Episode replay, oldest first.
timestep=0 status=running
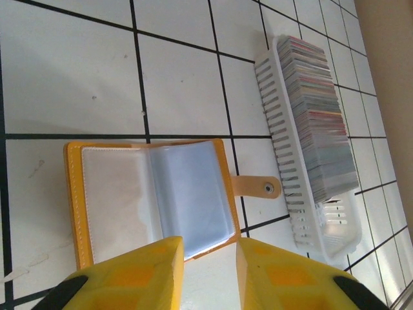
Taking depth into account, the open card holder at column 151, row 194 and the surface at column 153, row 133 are 0.052 m apart.
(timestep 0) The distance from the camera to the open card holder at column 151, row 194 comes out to 0.210 m.
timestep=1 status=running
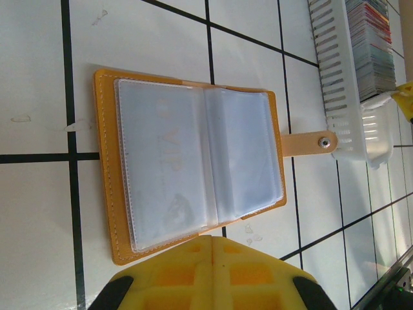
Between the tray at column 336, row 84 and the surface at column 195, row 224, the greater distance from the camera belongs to the tray at column 336, row 84.
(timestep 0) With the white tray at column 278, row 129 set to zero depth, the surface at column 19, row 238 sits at -0.152 m.
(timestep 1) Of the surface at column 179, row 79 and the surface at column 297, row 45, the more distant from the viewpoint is the surface at column 297, row 45.
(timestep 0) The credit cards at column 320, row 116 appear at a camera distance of 0.292 m.
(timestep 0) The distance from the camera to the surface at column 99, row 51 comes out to 0.207 m.
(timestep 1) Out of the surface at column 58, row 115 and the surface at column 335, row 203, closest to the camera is the surface at column 58, row 115.
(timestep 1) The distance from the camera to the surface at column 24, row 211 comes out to 0.114 m.
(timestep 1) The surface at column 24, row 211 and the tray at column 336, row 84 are 0.305 m apart.
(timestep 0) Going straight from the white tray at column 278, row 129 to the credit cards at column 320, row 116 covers 0.049 m.
